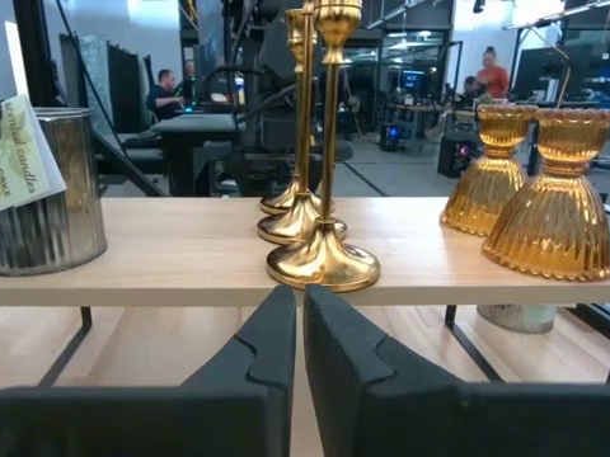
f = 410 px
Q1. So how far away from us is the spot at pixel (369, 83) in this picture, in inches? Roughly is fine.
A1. Roughly 210 in from the viewpoint.

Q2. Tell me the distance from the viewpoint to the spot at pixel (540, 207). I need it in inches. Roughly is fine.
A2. That's 10 in.

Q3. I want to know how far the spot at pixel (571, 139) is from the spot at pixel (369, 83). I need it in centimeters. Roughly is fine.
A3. About 543 cm.

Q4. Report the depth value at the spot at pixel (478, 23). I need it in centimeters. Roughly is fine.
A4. It's 443 cm away.

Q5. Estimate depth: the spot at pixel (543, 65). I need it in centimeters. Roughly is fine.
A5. I'd estimate 394 cm.

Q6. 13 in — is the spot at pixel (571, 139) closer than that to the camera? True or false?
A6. true

